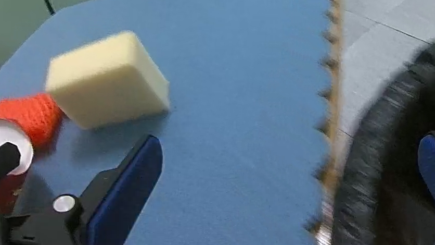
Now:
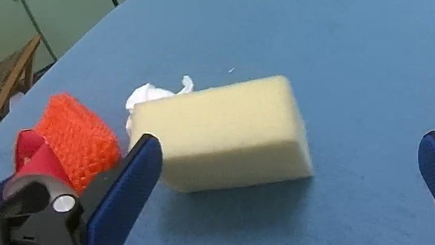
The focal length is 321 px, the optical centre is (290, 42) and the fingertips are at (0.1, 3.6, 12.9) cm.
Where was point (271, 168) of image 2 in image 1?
[132, 97]
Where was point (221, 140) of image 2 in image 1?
[88, 70]
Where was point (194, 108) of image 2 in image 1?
[77, 57]
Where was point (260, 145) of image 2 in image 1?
[112, 70]
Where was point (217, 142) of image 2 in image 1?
[86, 72]
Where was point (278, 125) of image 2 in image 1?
[124, 57]
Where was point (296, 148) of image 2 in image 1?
[140, 76]
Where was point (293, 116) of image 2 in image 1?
[136, 52]
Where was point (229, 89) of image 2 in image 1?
[100, 43]
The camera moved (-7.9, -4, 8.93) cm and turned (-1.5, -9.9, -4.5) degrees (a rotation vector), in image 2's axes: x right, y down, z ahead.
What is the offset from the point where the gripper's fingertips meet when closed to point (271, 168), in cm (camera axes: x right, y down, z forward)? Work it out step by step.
Match in image 1: (132, 97)
Lens distortion: noticeable, but triangulation still works here
With the camera's turn undone = (132, 97) rotated by (1.5, 9.9, 4.5) degrees = (193, 75)
Disparity in y = 75 - 168 = -93 px
Pixels from centre = 75 - 42 = 33 px
Depth = (focal length * move down - pixels from centre * move ahead) / disparity = (321 * (-4) - 33 * 8.93) / (-93) = (-1284 - 294.69) / (-93) = -1578.69 / (-93) = 17.0 cm
Right of the camera: about -1.1 cm
Down from the camera: about 7.0 cm
Offset = (right, down, depth) - fingertips = (-1.1, 7.0, 17.0) - (0.1, 3.6, 12.9) = (-1.2, 3.4, 4.1) cm
Between the fingers? no
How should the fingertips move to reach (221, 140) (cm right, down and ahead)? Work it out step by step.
Match in image 1: (88, 70)
Lens distortion: noticeable, but triangulation still works here
With the camera's turn undone = (88, 70) rotated by (1.5, 9.9, 4.5) degrees = (158, 47)
Disparity in y = 47 - 140 = -93 px
Pixels from centre = 47 - 42 = 5 px
Depth = (focal length * move down - pixels from centre * move ahead) / disparity = (321 * (-4) - 5 * 8.93) / (-93) = (-1284 - 44.65) / (-93) = -1328.65 / (-93) = 14.3 cm
Right of the camera: about -3.2 cm
Down from the camera: about 4.6 cm
Offset = (right, down, depth) - fingertips = (-3.2, 4.6, 14.3) - (0.1, 3.6, 12.9) = (-3.3, 1.0, 1.4) cm
Between the fingers? maybe
